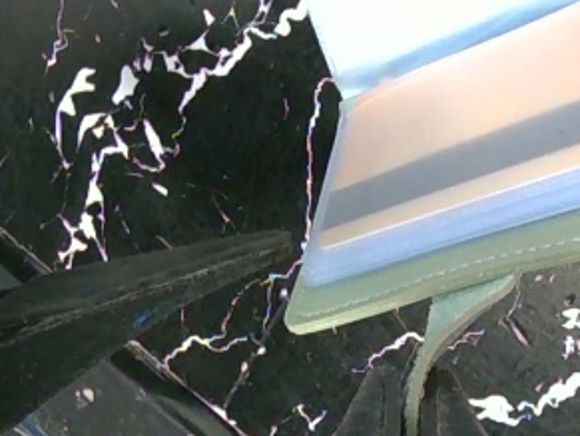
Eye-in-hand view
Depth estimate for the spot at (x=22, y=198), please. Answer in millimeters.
319 mm.

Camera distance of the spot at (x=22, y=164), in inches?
12.4 in.

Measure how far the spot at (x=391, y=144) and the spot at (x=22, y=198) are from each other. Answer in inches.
7.0 in.

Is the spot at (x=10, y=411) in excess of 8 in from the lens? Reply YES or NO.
NO.

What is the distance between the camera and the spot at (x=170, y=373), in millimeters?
303 mm.

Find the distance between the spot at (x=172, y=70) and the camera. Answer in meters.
0.265 m.

